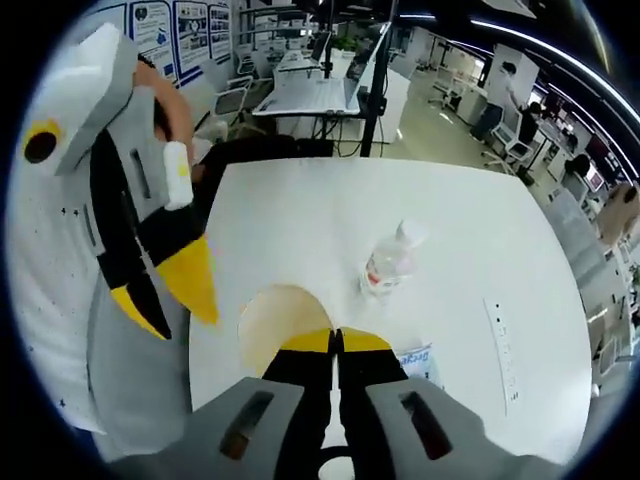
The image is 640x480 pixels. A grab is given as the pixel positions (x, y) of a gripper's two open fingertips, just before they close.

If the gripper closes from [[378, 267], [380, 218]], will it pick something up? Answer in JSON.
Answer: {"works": false, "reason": "slips"}

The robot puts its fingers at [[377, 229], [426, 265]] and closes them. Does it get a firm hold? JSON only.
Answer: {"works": true}

